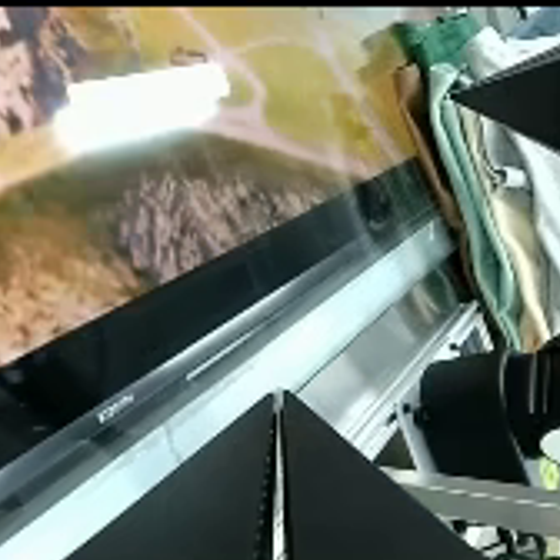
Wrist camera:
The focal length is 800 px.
**How far back is the spot at (221,175) relative to the spot at (141,255), as seen by the camera in centimetres?**
approximately 8.7 centimeters

**What's the depth to the spot at (205,355) in centimetres?**
approximately 50.2 centimeters

**how far away is the spot at (235,281) from the spot at (21,71)
Use centimetres.**
approximately 19.7 centimeters

**How far away from the viewer does the spot at (365,265) sit in centimetres?**
approximately 68.7 centimeters

**please estimate depth for the spot at (428,495)
Use centimetres.**
approximately 45.3 centimeters

**Of the spot at (21,71) and the spot at (235,281), is the latter farther from the camera? (Y/N)**
Y

**What's the straight distance from the spot at (141,255) over to the spot at (428,495) in centimetres?**
approximately 22.0 centimeters

